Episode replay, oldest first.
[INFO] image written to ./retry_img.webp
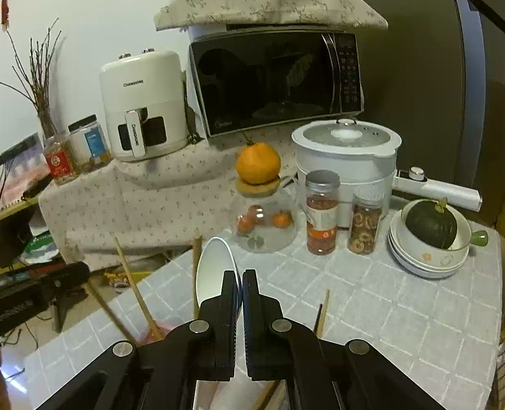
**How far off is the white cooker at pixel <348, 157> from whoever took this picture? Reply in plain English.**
It's 397 millimeters away.

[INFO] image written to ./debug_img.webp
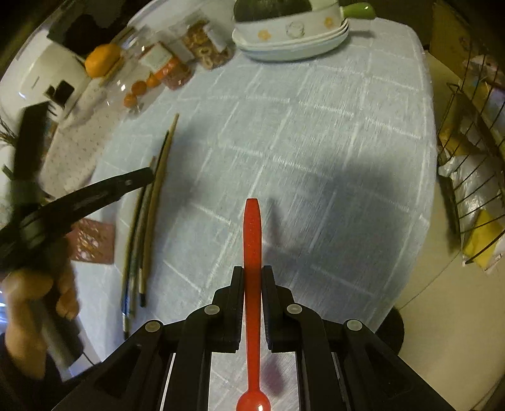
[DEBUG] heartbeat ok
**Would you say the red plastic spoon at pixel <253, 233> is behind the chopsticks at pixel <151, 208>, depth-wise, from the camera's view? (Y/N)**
N.

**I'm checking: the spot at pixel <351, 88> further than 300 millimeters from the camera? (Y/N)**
N.

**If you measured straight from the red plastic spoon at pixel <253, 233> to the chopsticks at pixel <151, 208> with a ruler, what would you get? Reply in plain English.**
Somewhere around 163 millimeters.

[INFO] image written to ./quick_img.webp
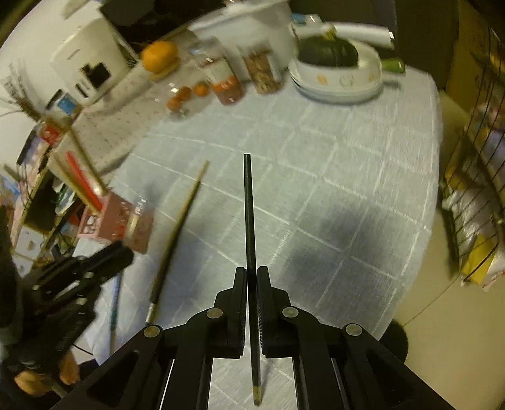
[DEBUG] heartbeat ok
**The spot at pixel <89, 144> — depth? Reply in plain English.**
Depth: 557 millimeters.

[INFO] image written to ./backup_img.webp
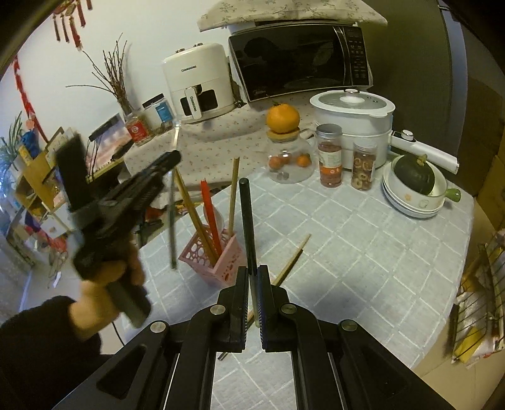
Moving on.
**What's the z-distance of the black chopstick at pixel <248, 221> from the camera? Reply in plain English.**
Close to 123 millimeters.

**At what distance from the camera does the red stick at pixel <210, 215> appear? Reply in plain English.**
Approximately 281 millimeters.

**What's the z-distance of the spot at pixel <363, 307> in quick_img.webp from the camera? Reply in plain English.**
166 millimeters from the camera.

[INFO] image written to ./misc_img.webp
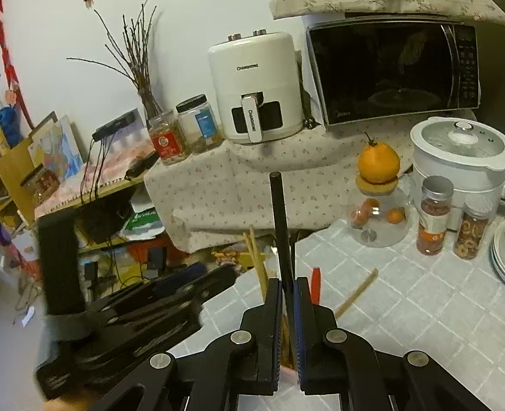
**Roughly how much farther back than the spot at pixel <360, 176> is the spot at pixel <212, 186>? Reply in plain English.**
Around 295 millimeters deeper.

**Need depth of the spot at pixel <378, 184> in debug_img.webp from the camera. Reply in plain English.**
I'd say 131 millimeters.

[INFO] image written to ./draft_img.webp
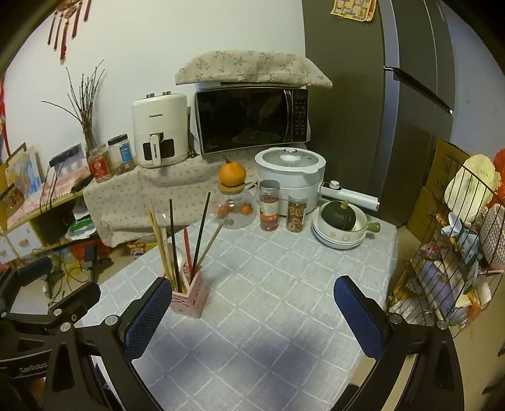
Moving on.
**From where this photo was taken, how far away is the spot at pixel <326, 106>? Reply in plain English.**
The depth is 795 millimeters.

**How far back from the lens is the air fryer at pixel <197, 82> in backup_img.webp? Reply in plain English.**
It's about 509 millimeters away.

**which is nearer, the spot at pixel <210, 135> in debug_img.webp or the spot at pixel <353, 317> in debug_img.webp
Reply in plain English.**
Pretty sure it's the spot at pixel <353, 317> in debug_img.webp.

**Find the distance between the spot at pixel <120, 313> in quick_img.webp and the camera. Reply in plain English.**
About 258 millimeters from the camera.

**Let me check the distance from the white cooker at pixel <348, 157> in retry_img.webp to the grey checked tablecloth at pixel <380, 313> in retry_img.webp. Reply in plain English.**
Around 260 millimeters.

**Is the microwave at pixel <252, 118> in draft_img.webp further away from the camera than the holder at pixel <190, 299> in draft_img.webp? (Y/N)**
Y.

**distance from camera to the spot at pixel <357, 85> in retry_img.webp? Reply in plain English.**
The depth is 596 millimeters.

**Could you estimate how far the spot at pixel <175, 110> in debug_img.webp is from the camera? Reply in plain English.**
256 millimeters, roughly.

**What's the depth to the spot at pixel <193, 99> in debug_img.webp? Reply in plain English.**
245 millimeters from the camera.

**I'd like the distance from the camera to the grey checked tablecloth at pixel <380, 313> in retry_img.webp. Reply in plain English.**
The camera is 312 millimeters from the grey checked tablecloth at pixel <380, 313> in retry_img.webp.

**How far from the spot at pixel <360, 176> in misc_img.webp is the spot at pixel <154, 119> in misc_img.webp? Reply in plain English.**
~590 millimeters

